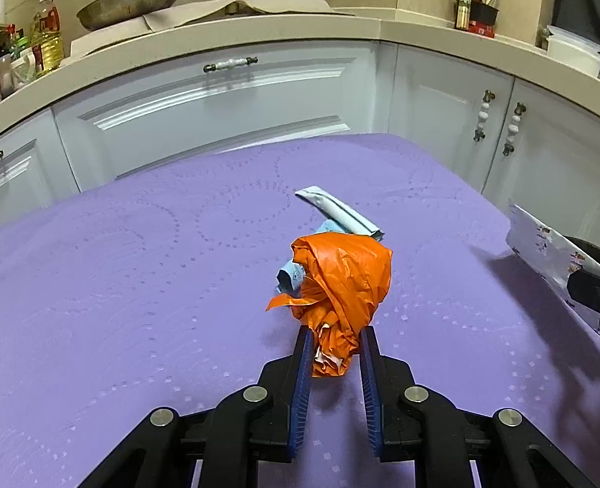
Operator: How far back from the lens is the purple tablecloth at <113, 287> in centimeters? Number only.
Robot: 20.4
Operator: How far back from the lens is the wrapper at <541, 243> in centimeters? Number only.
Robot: 15.0
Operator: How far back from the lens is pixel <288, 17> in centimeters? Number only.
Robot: 53.6
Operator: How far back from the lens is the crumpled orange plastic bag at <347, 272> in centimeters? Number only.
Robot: 11.0
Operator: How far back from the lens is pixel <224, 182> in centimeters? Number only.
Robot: 30.2
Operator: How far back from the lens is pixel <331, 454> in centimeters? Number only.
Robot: 11.8
